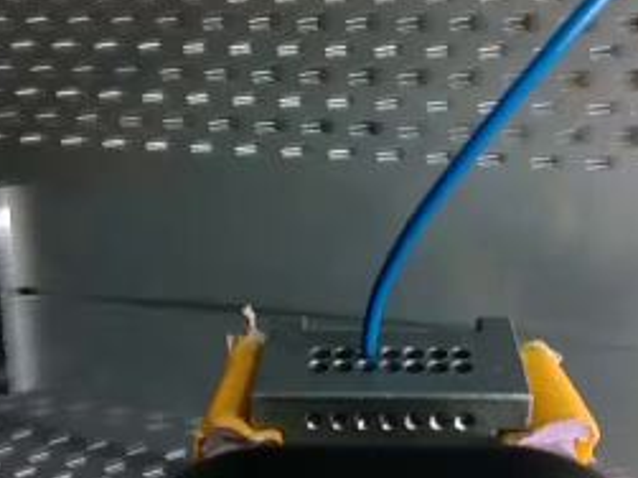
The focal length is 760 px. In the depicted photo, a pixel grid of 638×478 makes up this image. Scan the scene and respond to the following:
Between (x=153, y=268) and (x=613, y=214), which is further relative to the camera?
(x=153, y=268)

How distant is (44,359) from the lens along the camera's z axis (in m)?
0.366

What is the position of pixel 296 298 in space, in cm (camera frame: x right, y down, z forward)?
(-1.0, 2.5, 32.3)

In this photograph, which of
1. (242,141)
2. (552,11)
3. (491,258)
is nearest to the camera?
(552,11)

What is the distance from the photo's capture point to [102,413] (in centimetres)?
36.1

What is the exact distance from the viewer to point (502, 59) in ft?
0.928

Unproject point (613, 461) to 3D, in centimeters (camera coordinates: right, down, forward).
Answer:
(11.7, 8.8, 29.4)

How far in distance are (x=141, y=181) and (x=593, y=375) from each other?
0.668 ft

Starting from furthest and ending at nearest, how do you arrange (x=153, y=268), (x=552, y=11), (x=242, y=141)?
(x=153, y=268), (x=242, y=141), (x=552, y=11)

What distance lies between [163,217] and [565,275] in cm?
16.9

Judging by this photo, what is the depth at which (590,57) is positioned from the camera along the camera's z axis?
273 millimetres

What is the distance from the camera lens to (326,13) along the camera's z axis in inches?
11.80

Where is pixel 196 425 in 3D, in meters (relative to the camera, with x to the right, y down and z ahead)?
(-0.055, 0.084, 0.348)

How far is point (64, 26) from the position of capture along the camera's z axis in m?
0.333

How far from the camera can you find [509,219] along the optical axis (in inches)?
11.47

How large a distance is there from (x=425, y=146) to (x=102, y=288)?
15.9cm

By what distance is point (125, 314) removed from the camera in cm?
34.9

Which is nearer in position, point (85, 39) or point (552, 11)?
point (552, 11)

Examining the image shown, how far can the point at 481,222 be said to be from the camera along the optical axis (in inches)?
11.60

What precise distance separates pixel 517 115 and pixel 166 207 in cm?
15.2

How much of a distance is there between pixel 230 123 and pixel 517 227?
124mm

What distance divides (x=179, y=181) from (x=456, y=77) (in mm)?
124
